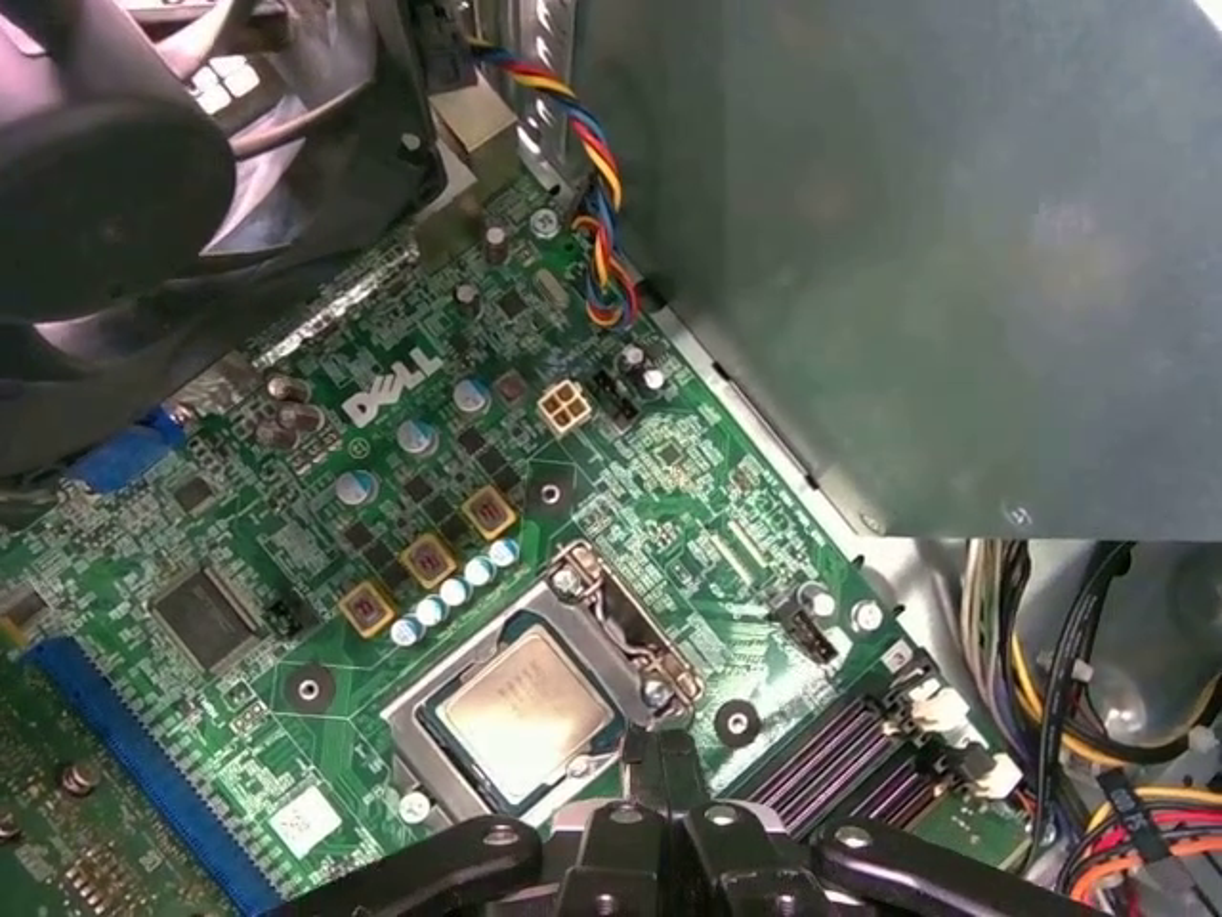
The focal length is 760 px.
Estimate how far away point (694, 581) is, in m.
0.196
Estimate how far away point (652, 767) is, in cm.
13.5
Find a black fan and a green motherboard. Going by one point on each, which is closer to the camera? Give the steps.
Black fan: pixel (163, 224), depth ~ 10.0 cm
Green motherboard: pixel (235, 591), depth ~ 18.3 cm
Compare the depths: 10.0 < 18.3
Answer: black fan
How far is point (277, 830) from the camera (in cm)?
18.0
